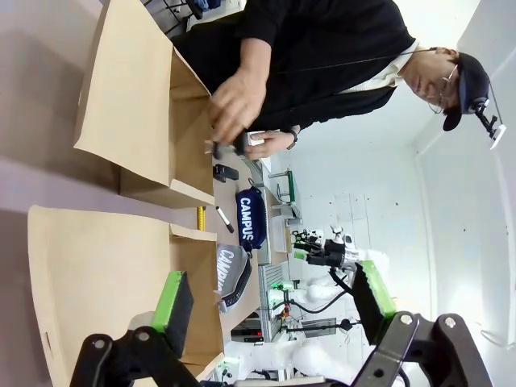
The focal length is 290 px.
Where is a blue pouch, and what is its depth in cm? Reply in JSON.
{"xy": [251, 218], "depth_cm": 102.8}
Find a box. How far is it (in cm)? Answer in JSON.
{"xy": [101, 265], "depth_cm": 26.0}
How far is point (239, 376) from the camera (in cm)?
93.7
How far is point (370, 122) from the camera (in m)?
3.283
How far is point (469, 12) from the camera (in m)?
1.811
